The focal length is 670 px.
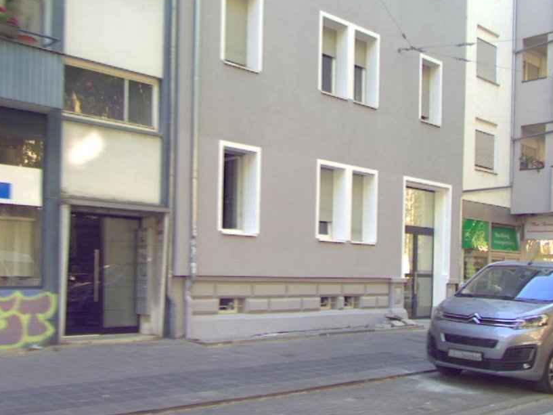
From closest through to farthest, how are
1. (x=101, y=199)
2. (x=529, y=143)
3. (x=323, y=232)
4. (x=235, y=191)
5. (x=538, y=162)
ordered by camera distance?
(x=101, y=199), (x=235, y=191), (x=323, y=232), (x=538, y=162), (x=529, y=143)

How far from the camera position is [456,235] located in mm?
20105

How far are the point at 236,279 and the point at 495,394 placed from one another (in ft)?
20.0

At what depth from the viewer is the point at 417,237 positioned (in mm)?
19390

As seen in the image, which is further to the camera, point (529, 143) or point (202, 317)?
point (529, 143)

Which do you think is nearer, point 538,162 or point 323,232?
point 323,232

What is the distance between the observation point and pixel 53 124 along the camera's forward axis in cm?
1117

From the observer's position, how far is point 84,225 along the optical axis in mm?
12072

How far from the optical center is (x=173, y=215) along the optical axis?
1276 centimetres

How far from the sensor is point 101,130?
39.0ft

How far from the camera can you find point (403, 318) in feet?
55.6

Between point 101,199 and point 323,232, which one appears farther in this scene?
point 323,232

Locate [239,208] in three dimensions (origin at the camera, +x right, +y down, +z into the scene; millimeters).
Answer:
(-817, 14, 14582)

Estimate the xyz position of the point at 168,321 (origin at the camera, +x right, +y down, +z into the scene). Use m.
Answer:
(-2.09, 2.09, 12.63)

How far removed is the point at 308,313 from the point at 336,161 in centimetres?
352

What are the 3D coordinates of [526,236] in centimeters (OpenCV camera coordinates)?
(838, 98, 2362)

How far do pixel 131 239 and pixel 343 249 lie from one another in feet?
18.4

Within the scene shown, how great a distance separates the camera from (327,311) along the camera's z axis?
15.9 metres

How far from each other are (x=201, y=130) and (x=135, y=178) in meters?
1.73

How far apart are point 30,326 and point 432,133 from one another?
1263 cm

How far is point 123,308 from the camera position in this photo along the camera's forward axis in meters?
12.6

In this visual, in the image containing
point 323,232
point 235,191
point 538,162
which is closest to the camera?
point 235,191

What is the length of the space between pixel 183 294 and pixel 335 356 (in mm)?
3257
